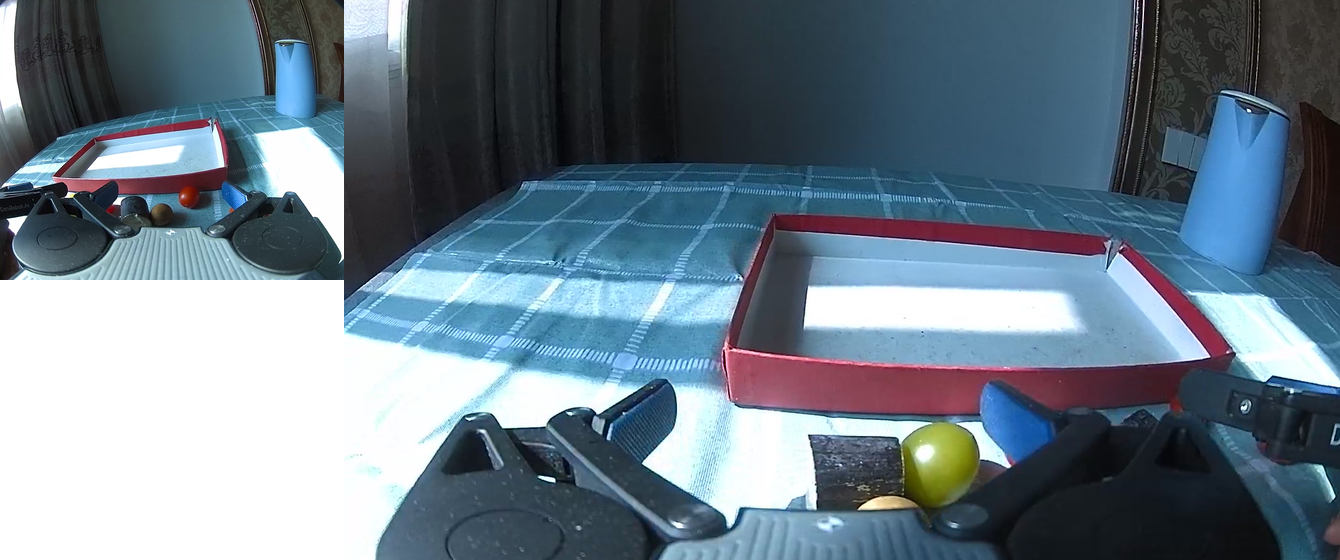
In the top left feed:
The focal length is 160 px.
> Give me the range from the camera to the dark cylinder at [134, 208]. In centimetres, please.
16
> whats closer to the camera the tall blue kettle at [294, 78] or the brown round fruit at [161, 214]
brown round fruit
